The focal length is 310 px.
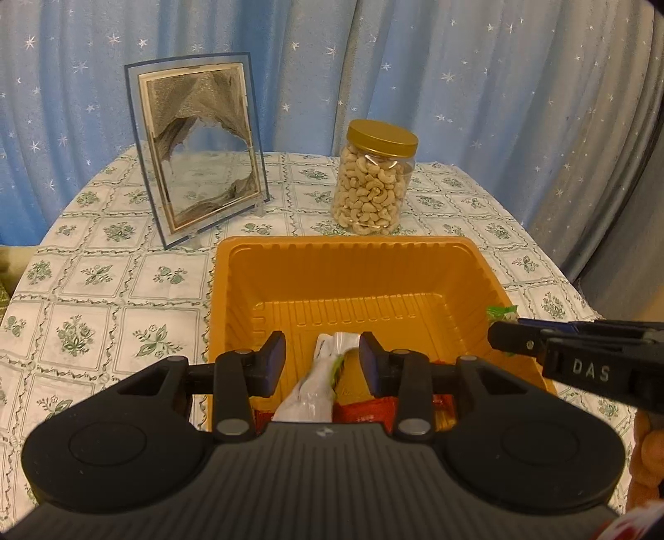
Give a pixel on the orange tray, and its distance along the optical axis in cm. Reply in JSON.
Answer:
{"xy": [357, 266], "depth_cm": 30.6}

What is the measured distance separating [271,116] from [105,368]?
21.11 inches

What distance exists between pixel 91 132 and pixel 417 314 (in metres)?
0.738

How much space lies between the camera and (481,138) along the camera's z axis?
2.417 ft

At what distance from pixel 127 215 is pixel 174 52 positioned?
1.156 feet

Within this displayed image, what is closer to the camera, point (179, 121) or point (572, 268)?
point (179, 121)

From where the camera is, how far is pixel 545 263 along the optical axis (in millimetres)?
420

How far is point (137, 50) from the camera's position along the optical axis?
0.413 m

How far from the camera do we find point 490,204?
0.555 metres

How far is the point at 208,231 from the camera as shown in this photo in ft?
1.241

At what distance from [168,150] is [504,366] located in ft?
1.352

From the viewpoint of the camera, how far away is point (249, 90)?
13.90 inches

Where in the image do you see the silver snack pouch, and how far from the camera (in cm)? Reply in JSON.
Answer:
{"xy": [320, 384], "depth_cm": 21.8}

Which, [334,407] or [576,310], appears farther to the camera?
[576,310]

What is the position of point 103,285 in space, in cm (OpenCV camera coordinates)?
(-24.9, 2.5, 28.3)

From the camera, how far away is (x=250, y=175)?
39.9 cm

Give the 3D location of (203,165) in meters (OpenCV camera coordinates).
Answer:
(-0.145, -0.117, 0.339)

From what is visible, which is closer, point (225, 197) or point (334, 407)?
point (334, 407)

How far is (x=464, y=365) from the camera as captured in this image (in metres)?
0.087
